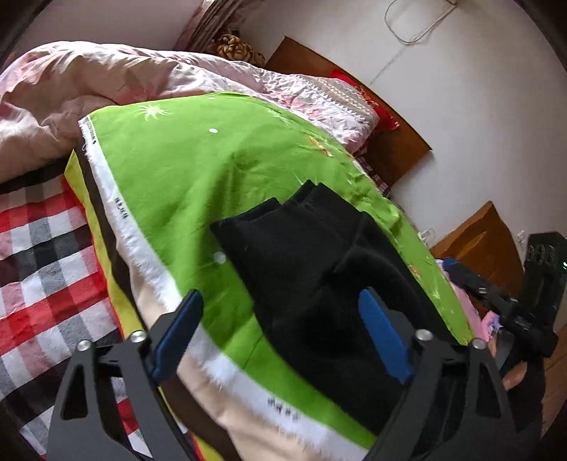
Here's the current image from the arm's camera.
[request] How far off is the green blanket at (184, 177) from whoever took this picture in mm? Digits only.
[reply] 167
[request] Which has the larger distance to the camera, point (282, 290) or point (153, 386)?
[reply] point (282, 290)
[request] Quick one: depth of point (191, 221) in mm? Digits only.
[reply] 150
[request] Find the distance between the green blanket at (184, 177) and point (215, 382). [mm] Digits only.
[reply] 155
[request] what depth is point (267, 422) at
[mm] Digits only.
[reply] 93
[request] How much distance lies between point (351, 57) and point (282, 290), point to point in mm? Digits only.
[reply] 1802
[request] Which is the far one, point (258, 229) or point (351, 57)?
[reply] point (351, 57)
